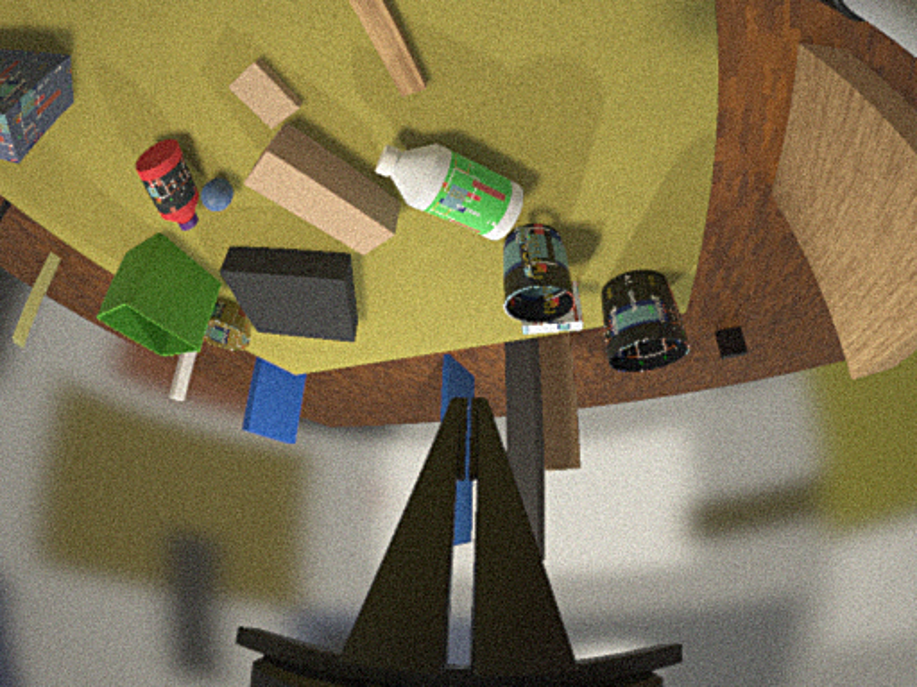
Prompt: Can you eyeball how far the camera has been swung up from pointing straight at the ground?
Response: 65 deg

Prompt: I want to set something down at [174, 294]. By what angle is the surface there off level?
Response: 90 deg

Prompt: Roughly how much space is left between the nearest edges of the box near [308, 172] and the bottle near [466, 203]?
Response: 4.0 cm

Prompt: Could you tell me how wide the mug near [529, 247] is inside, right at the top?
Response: 8.6 cm

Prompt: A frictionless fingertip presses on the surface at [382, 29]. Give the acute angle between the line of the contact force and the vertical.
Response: 1 deg

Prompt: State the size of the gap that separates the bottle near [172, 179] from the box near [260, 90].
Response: 10.7 cm

